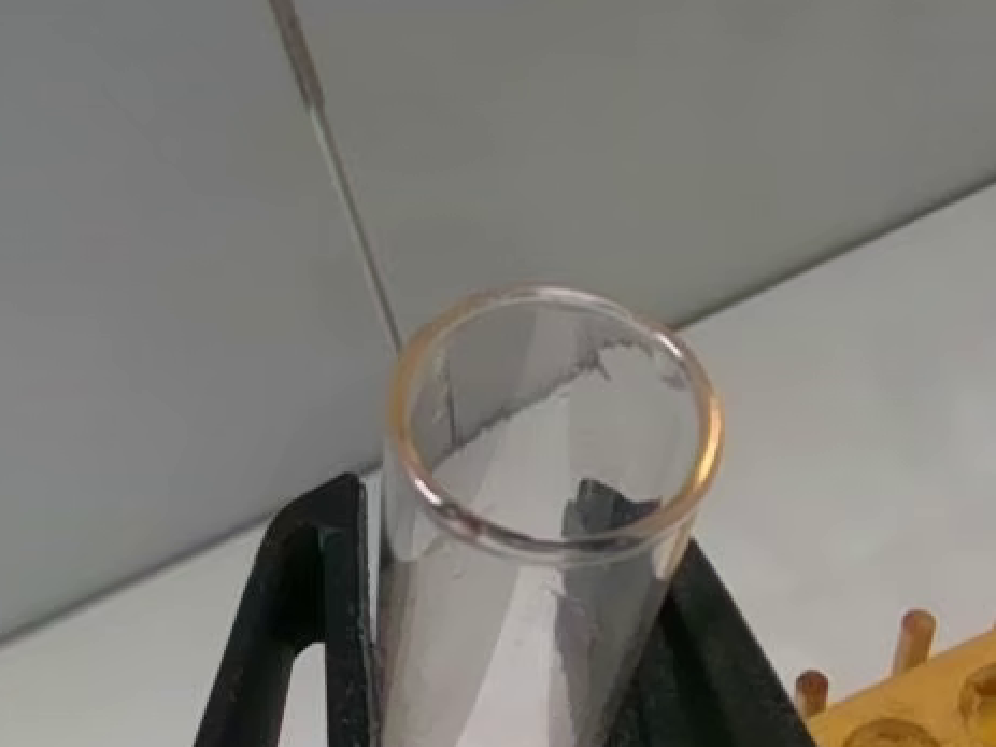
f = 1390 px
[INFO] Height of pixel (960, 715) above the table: 91 millimeters.
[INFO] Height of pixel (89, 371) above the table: 100 millimeters.
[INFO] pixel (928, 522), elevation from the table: 0 millimeters.
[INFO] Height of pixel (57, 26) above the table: 205 millimeters.
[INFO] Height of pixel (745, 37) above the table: 108 millimeters.
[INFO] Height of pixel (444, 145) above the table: 121 millimeters.
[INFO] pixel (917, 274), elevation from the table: 0 millimeters.
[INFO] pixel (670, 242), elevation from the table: 41 millimeters.
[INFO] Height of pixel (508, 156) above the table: 106 millimeters.
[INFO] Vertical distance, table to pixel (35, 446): 81 millimeters.
